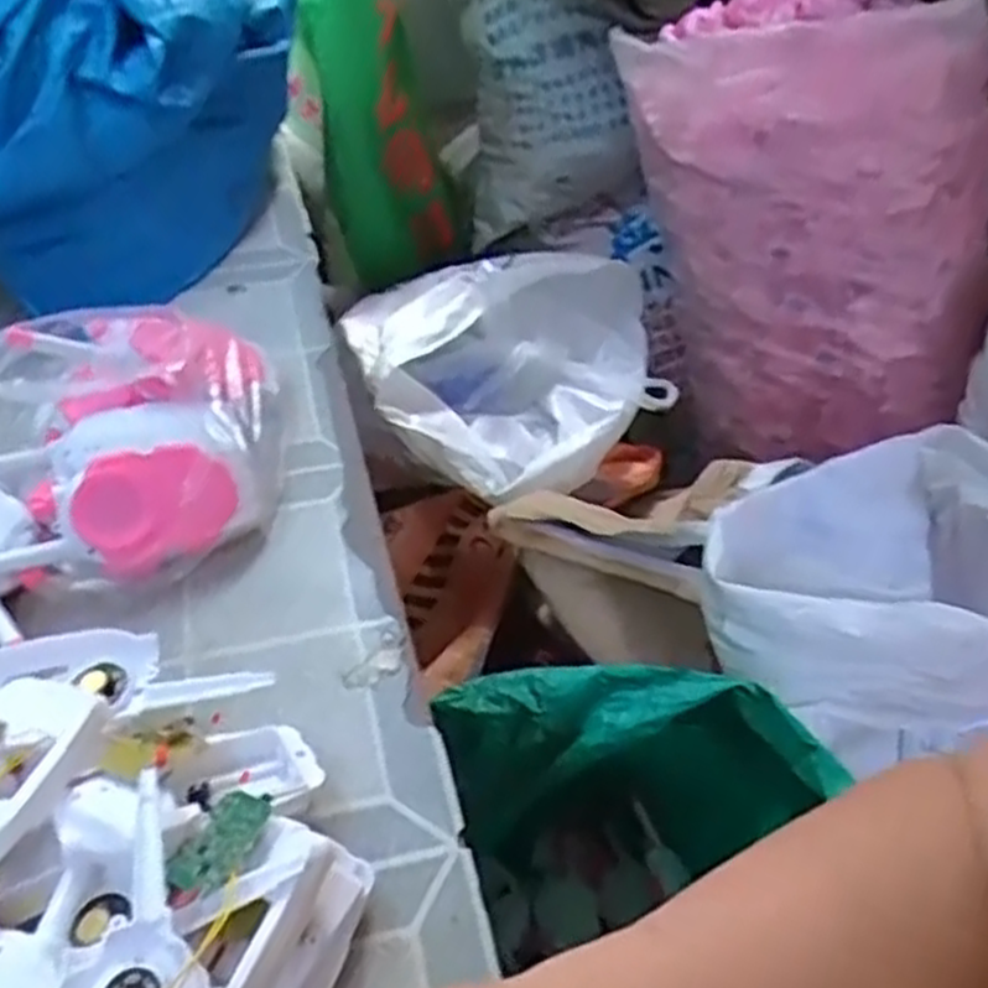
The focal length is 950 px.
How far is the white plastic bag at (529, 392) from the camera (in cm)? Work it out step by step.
Opposite edges: (349, 386), (677, 388)
Actual span ~ 38.7 cm
Span in the image = sqrt((677 - 349)**2 + (388 - 386)**2) = 328 px
Distance from the camera = focal length * actual span / span in the image = 950 * 38.7 / 328 = 112.1 cm
